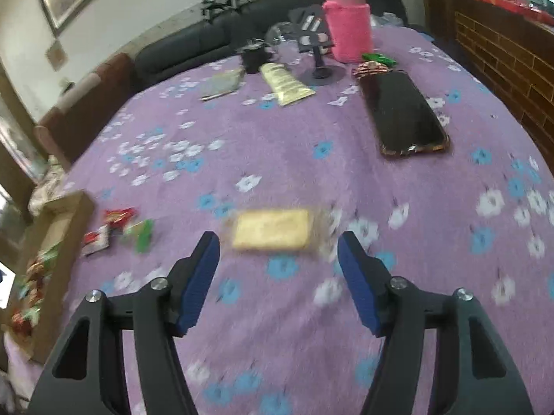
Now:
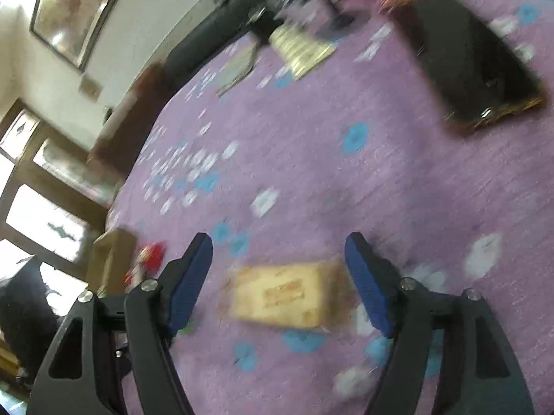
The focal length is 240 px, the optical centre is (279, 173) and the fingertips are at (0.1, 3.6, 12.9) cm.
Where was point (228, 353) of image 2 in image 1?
[214, 289]
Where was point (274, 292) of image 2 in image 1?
[272, 224]
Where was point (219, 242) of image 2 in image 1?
[204, 208]
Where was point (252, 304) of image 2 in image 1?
[253, 234]
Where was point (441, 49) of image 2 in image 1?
[390, 109]
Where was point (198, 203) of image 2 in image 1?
[180, 180]
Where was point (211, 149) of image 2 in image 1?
[196, 141]
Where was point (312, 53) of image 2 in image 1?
[296, 91]
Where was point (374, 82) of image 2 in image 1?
[340, 120]
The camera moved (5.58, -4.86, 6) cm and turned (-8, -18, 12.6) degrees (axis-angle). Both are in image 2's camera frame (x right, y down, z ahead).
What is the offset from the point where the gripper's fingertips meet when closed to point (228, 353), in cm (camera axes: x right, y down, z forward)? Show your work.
Match in image 1: (214, 289)
Lens distortion: too large to triangulate
Depth by eye: about 12.7 cm
Right of the camera: about -3.5 cm
Down from the camera: about 12.3 cm
From the fingertips = (right, down, depth) - fingertips = (-3.5, 12.3, 12.7) - (0.1, 3.6, 12.9) = (-3.6, 8.7, -0.2) cm
If I closed now, would that point be between the fingertips? no
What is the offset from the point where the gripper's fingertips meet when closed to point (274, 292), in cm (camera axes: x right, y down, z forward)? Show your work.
Match in image 1: (272, 224)
Lens distortion: too large to triangulate
Depth by eye: about 12.0 cm
Right of the camera: about -0.3 cm
Down from the camera: about 6.5 cm
From the fingertips = (right, down, depth) - fingertips = (-0.3, 6.5, 12.0) - (0.1, 3.6, 12.9) = (-0.4, 2.9, -0.9) cm
If I closed now, would that point be between the fingertips? no
